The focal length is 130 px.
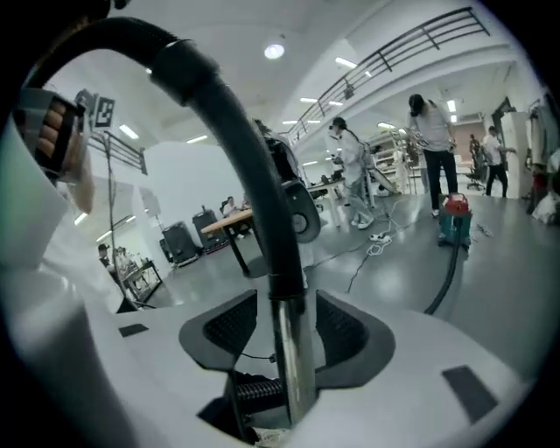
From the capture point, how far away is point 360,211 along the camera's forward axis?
197.0 centimetres

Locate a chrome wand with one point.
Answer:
[293, 349]

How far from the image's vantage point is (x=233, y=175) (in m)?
3.782

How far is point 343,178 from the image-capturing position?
88.03 inches

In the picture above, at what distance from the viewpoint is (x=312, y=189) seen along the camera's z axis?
7.794ft
